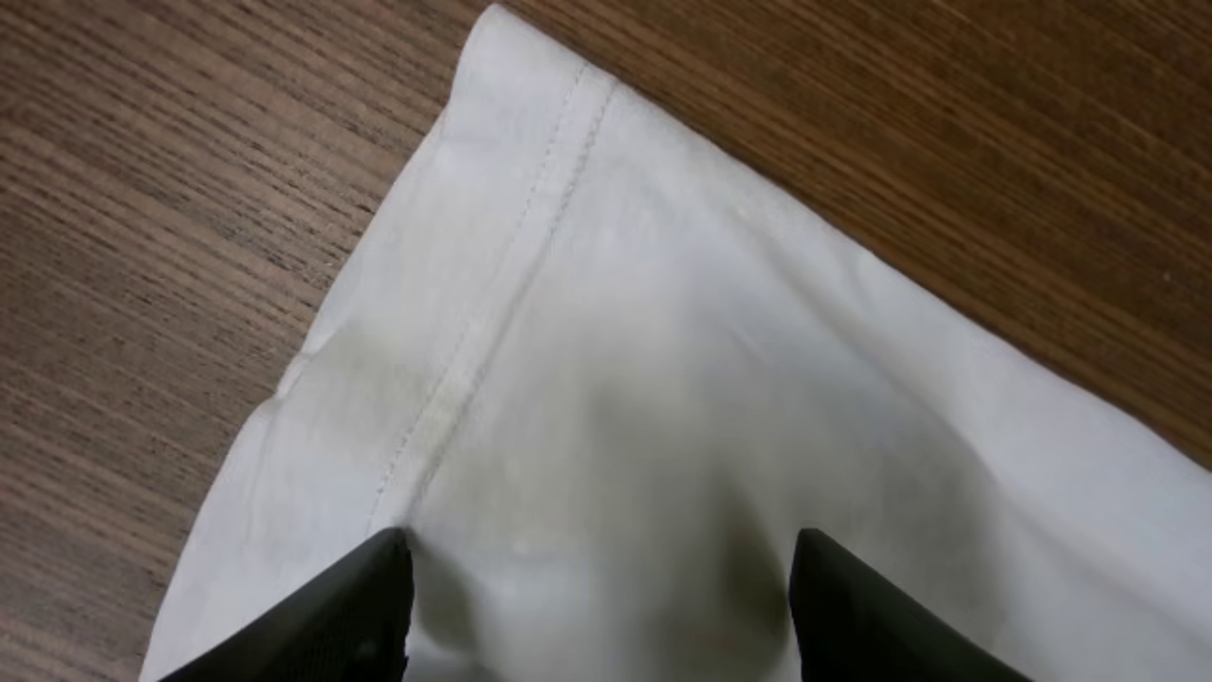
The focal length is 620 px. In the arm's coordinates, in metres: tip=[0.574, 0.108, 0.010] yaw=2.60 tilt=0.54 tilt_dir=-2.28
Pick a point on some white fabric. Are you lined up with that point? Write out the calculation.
White fabric: pixel (620, 379)
Going straight down, the gripper lands at: (593, 537)
Offset right in the image ~ 0.005 m
Offset up in the image ~ 0.029 m
Image right, in the arm's axes = (cos(yaw), sin(yaw)) = (cos(2.60), sin(2.60)) = (-0.857, 0.516)
Image up, in the arm's axes = (-sin(yaw), cos(yaw)) = (-0.516, -0.857)
Move = offset right * image right + offset up * image up = 0.005 * (-0.857, 0.516) + 0.029 * (-0.516, -0.857) = (-0.019, -0.022) m
Target = tip + move = (0.574, 0.108) + (-0.019, -0.022) = (0.555, 0.086) m
Distance to move = sqrt((-0.019)**2 + (-0.022)**2) = 0.029 m
Lined up (within 0.02 m)? 0.029 >= 0.02, so no
